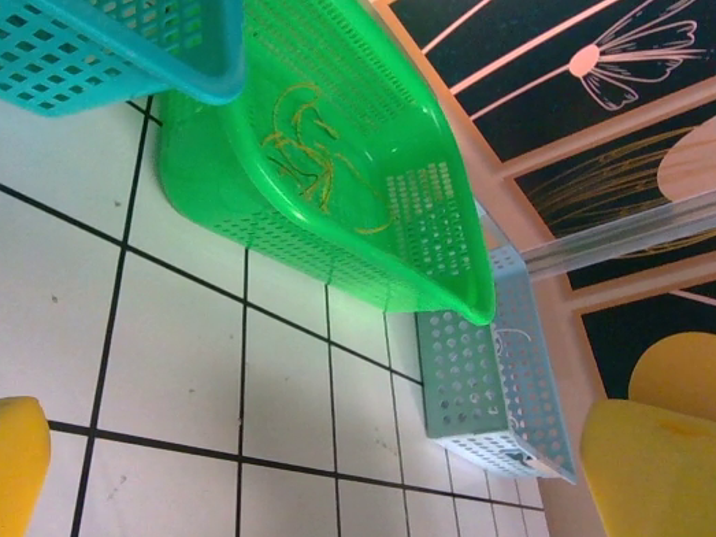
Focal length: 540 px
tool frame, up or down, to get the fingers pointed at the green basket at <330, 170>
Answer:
For pointing at the green basket at <330, 170>, the required vertical shift in the tool frame is down.
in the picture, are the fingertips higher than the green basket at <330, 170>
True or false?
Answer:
False.
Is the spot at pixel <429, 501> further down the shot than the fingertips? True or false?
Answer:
True.
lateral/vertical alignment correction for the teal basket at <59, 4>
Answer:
Go 8.5 cm to the left and 5.9 cm up.
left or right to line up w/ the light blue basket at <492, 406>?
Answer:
Going by the photo, right.
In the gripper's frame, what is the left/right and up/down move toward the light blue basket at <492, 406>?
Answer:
The sideways and vertical offset from the gripper's axis to the light blue basket at <492, 406> is 16.5 cm to the right and 28.8 cm down.
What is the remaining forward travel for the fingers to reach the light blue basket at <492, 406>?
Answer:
29.6 cm forward.
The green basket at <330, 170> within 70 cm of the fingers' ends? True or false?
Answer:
True
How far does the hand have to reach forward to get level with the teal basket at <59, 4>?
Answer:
12.5 cm from the fingertips.
